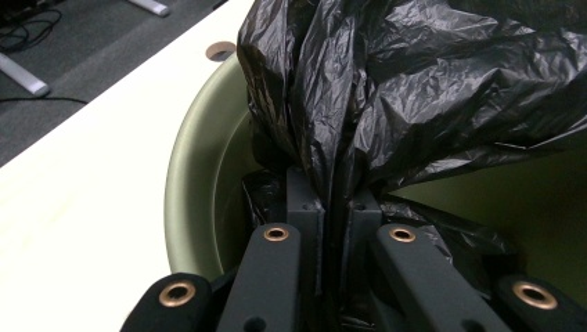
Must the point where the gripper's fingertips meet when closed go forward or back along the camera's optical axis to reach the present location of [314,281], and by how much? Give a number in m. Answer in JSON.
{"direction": "back", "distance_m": 0.030}

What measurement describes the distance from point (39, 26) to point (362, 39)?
2233 millimetres

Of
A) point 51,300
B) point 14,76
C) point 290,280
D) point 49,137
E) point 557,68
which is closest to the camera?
point 290,280

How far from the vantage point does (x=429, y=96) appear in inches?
3.19

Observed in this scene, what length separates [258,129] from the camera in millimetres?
111

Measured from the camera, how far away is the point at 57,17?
1.687m

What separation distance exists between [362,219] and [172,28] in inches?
70.81

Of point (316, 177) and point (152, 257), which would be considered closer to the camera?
point (316, 177)

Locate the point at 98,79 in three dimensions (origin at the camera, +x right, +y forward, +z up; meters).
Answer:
(-0.914, 1.400, 0.407)

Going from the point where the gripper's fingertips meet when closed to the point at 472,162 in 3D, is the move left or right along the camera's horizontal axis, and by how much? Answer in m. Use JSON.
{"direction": "right", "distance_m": 0.042}

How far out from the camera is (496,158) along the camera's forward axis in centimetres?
8.6

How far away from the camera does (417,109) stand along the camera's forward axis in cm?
8.0

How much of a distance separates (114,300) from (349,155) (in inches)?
11.73

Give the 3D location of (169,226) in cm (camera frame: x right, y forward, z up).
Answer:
(-4.5, 10.9, -2.2)

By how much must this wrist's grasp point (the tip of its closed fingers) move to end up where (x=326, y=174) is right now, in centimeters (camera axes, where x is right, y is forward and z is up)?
(-0.1, -3.1, 0.5)

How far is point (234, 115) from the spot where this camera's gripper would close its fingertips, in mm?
70

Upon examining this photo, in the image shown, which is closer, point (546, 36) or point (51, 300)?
point (546, 36)

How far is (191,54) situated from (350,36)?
433 millimetres

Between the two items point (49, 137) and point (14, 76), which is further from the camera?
point (14, 76)

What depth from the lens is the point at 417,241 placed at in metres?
0.068

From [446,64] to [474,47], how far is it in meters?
0.010

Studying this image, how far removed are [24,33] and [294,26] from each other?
2217 mm

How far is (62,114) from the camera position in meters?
1.292

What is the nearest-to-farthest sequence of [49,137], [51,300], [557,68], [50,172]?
1. [557,68]
2. [51,300]
3. [50,172]
4. [49,137]

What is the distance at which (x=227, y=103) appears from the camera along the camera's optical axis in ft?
0.497

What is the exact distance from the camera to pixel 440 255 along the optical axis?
0.063m

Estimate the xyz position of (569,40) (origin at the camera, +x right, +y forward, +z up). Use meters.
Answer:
(0.077, 0.084, 0.035)
